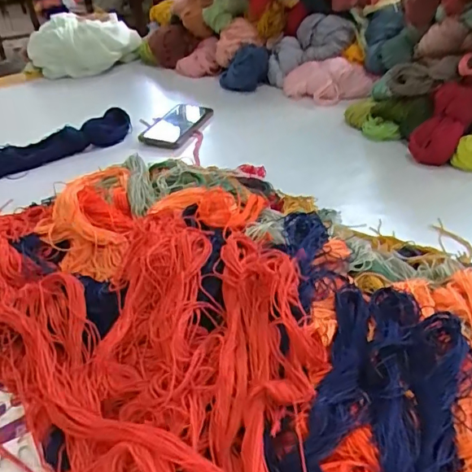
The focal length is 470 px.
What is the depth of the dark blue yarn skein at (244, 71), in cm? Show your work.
Endpoints: (219, 77), (267, 77)
Actual span: about 9.7 cm
Span in pixels = 267 - 219 = 48 px
Depth = focal length * actual span / span in pixels = 470 * 9.7 / 48 = 95.0 cm
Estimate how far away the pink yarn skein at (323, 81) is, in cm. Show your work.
Endpoints: (284, 93), (375, 78)
Actual span: about 18.0 cm
Span in pixels = sqrt((375 - 284)^2 + (93 - 78)^2) = 92 px
Depth = focal length * actual span / span in pixels = 470 * 18.0 / 92 = 92.0 cm
